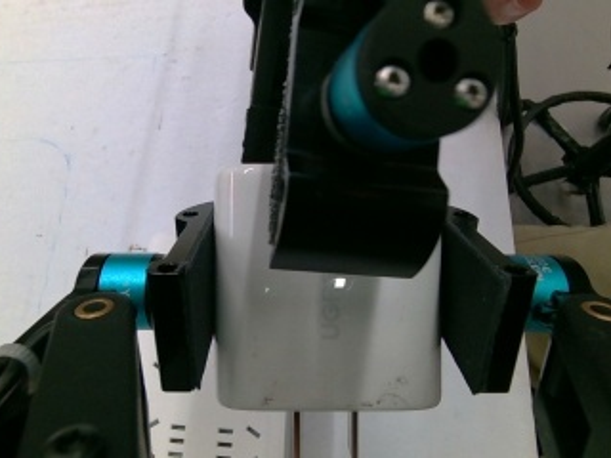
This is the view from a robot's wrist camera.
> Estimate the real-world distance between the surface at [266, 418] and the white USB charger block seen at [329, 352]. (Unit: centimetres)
15.7 centimetres.
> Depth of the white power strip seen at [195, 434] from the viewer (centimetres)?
20.6 centimetres.
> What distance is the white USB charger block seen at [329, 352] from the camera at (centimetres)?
7.2 centimetres.
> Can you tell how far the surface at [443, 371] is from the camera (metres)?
0.238 metres.
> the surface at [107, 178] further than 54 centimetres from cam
No.
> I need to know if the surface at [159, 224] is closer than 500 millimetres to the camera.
Yes.
